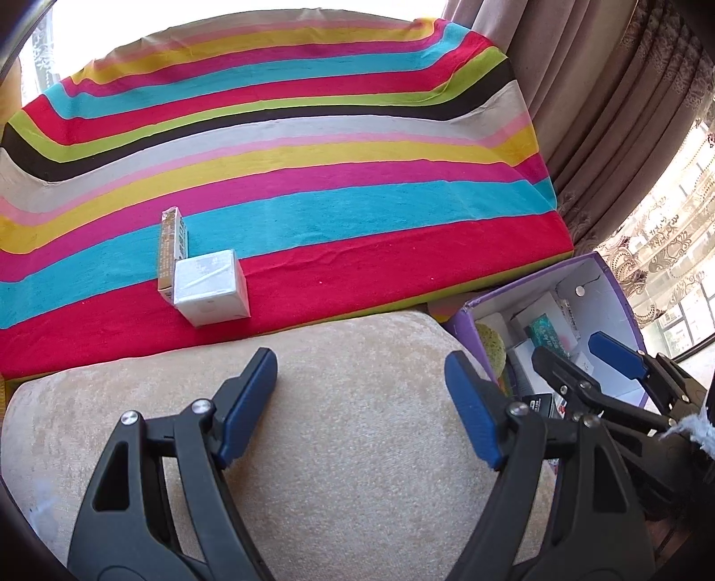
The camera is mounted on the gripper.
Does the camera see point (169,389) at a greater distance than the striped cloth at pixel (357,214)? no
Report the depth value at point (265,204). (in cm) roughly 23.0cm
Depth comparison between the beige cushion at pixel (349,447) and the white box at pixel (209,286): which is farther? the white box
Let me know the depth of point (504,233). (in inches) roughly 10.6in
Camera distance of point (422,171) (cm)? roughly 29.6cm
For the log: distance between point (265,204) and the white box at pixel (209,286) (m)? roughly 0.114m
